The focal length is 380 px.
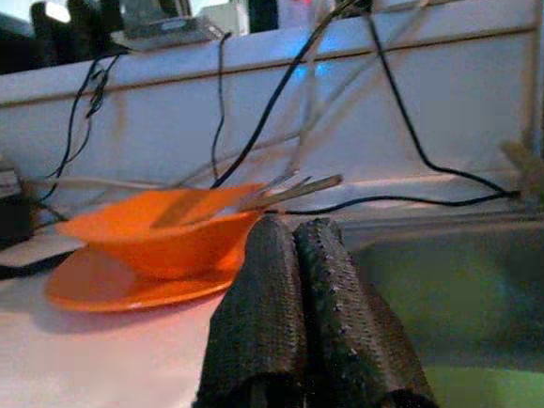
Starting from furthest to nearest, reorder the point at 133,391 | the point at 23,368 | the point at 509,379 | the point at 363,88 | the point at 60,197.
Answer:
the point at 60,197 > the point at 363,88 > the point at 509,379 > the point at 23,368 > the point at 133,391

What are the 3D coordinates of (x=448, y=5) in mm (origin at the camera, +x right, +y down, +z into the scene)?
(198, -223, 421)

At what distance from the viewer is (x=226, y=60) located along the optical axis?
1.565ft

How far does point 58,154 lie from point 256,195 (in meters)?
0.354

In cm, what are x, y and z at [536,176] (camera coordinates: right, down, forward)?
(27.6, -2.9, 39.5)

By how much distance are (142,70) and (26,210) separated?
0.265 meters

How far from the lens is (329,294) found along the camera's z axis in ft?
0.218

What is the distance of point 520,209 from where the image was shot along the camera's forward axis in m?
0.425

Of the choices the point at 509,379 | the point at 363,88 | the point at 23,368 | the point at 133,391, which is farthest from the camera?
the point at 363,88

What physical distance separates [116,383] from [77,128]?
0.432 meters

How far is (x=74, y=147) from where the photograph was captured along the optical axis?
0.548 m

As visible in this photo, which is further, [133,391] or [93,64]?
[93,64]

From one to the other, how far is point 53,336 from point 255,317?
0.276 m

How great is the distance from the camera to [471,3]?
16.48 inches

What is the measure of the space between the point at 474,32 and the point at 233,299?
1.588ft

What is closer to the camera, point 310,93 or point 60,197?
point 310,93

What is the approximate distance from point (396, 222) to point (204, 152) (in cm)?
26.2

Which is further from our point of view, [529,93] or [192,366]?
[529,93]

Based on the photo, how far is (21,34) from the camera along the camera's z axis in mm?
609

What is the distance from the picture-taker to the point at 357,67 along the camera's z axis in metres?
0.457

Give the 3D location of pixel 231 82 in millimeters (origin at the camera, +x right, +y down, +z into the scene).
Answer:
(-52, -157, 486)

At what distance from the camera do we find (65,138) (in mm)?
549

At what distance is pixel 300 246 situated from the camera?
8.4 cm
